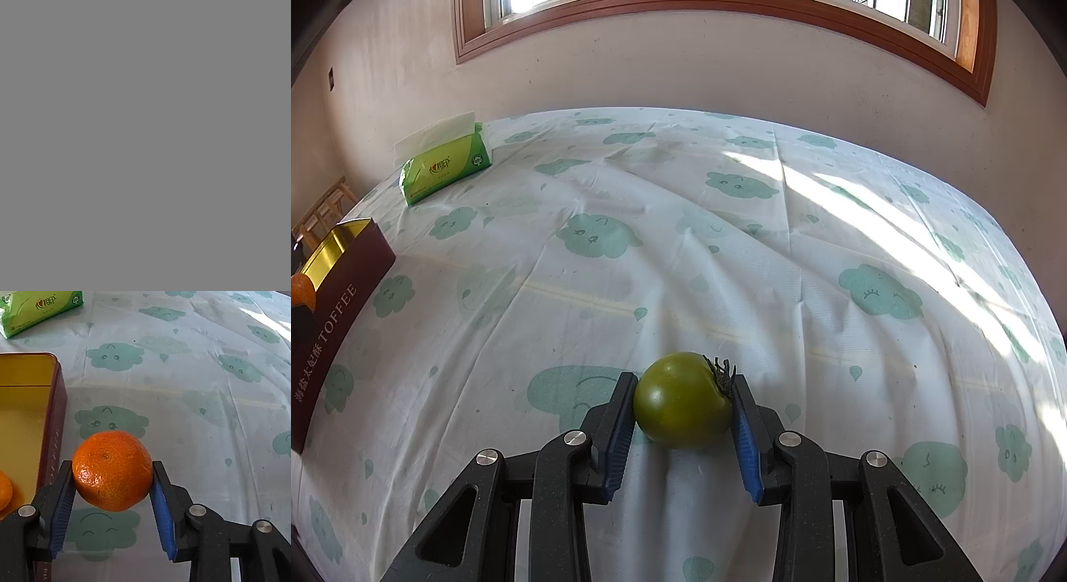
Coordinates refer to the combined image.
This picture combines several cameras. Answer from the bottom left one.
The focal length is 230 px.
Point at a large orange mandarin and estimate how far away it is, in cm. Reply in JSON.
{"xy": [113, 470], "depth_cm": 9.6}
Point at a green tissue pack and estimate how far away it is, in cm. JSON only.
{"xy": [34, 301], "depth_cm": 27.5}
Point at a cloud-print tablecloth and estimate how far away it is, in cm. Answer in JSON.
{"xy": [208, 363], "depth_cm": 26.7}
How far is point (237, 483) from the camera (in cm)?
18.0
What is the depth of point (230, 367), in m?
0.266
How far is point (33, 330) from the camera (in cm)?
29.8
